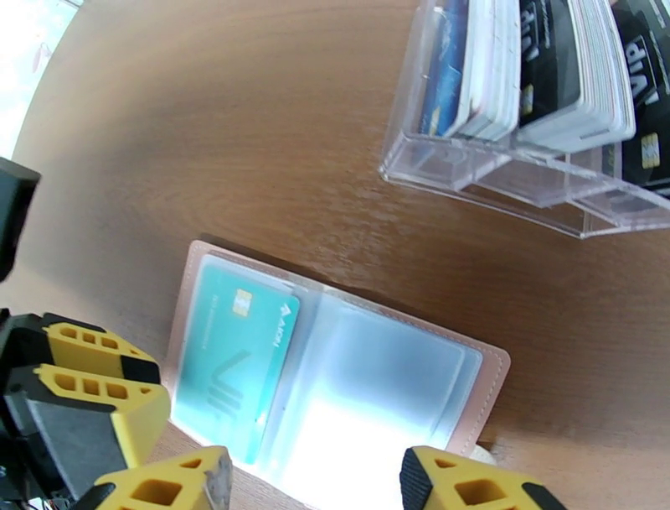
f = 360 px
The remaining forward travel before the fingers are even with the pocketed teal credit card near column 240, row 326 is 7.3 centimetres.
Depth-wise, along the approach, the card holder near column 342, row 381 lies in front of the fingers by 5.2 centimetres.
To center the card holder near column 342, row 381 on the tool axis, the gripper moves 0.4 centimetres right and 2.1 centimetres down.
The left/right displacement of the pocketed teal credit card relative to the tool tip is 4.3 centimetres left.
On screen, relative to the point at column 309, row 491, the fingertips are higher.
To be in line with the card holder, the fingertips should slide 0.4 centimetres right.
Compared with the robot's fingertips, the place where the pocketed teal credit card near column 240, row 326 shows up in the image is higher.
